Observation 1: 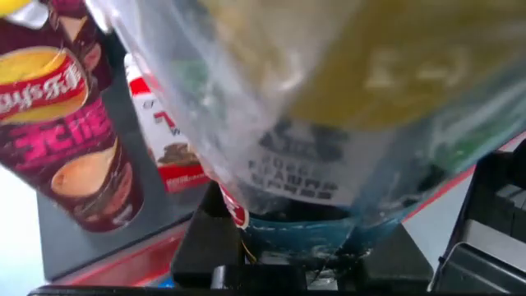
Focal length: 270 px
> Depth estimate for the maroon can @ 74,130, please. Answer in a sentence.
The maroon can @ 74,130 sits 0.165 meters from the camera.
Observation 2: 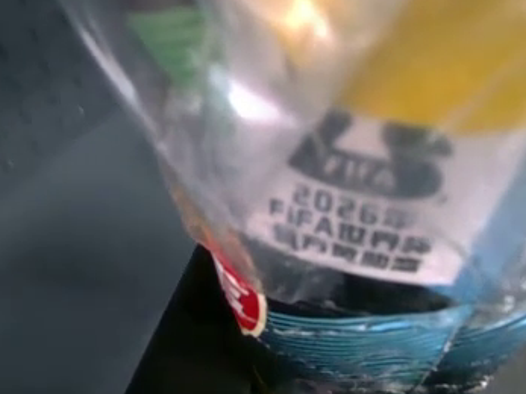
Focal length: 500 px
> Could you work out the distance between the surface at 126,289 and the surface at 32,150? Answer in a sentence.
The direct distance between the surface at 126,289 and the surface at 32,150 works out to 0.137 meters.
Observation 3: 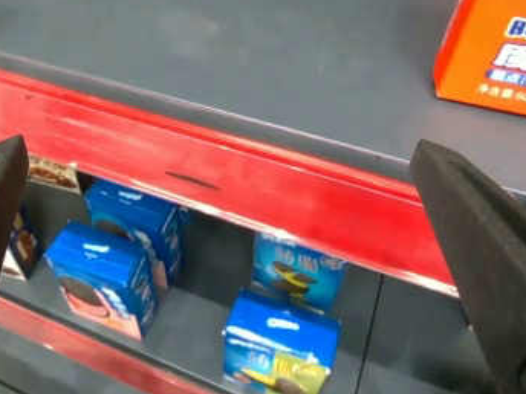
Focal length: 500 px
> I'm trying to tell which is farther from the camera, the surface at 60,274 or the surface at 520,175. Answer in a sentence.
Of the two, the surface at 60,274 and the surface at 520,175, the farther is the surface at 60,274.
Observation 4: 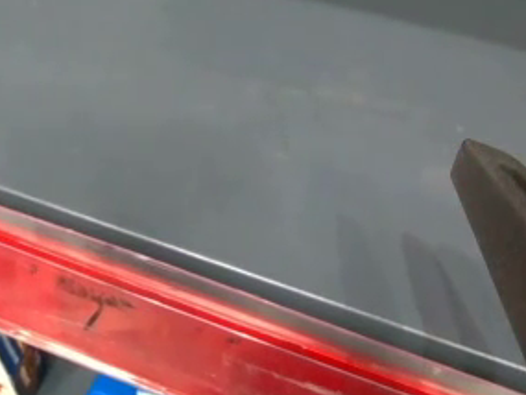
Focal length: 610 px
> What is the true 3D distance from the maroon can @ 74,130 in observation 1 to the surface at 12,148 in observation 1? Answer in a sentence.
The vector from the maroon can @ 74,130 in observation 1 to the surface at 12,148 in observation 1 has a length of 0.031 meters.
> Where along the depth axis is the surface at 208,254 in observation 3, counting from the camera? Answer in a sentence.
From the lens, the surface at 208,254 in observation 3 is about 0.653 meters away.
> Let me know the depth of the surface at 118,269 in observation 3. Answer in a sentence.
The camera sees the surface at 118,269 in observation 3 at a depth of 0.489 meters.
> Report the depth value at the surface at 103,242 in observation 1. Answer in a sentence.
Along the camera's viewing axis, the surface at 103,242 in observation 1 is 0.240 meters out.
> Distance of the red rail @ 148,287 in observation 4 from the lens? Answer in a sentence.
The range from the camera to the red rail @ 148,287 in observation 4 is 0.177 meters.
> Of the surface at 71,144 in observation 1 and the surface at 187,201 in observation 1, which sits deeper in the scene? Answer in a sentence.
Looking at the surface at 71,144 in observation 1 and the surface at 187,201 in observation 1, the one further back is the surface at 187,201 in observation 1.
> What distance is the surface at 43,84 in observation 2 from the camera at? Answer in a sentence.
The surface at 43,84 in observation 2 appears at a camera distance of 0.351 meters.
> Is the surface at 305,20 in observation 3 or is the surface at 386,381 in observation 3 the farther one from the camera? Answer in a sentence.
Comparing the surface at 305,20 in observation 3 with the surface at 386,381 in observation 3, the object at greater depth is the surface at 386,381 in observation 3.
